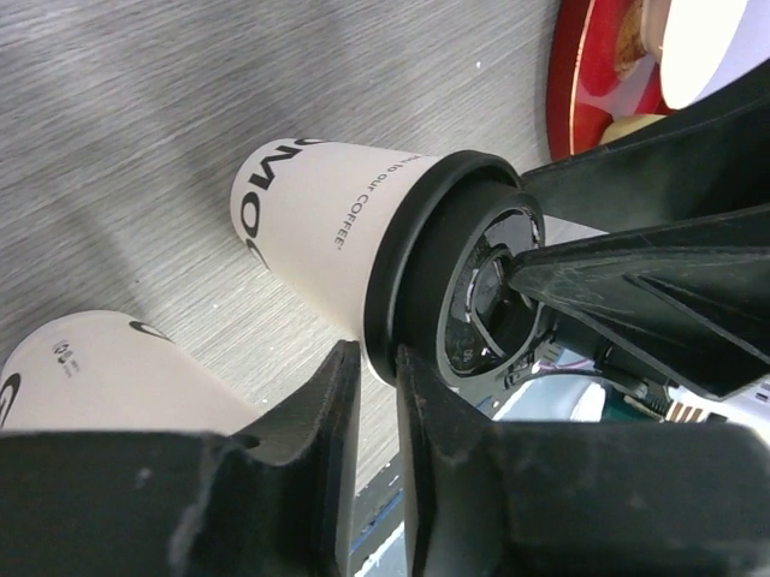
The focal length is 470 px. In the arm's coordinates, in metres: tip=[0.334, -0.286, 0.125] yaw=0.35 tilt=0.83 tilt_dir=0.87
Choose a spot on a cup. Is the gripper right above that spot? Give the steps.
Cup: pixel (319, 228)
Going straight down, the gripper lands at: (348, 332)
Offset right in the picture ≈ 0.007 m (as if seen from straight overhead; perspective puts the point's pixel left of the landing spot)
Offset up in the picture ≈ 0.028 m
Picture right, in the arm's axes = (cos(yaw), sin(yaw)) = (cos(0.35), sin(0.35)) = (0.939, 0.343)
Picture up, in the arm's axes = (-sin(yaw), cos(yaw)) = (-0.343, 0.939)
Move = offset right × picture right + offset up × picture up = 0.007 × (0.939, 0.343) + 0.028 × (-0.343, 0.939) = (-0.003, 0.029) m
Goal = tip + move = (0.334, -0.286) + (-0.003, 0.029) = (0.331, -0.257) m
Length of the move = √((-0.003)² + 0.029²) = 0.029 m
Lined up (within 0.02 m)? 0.029 ≥ 0.02, so no
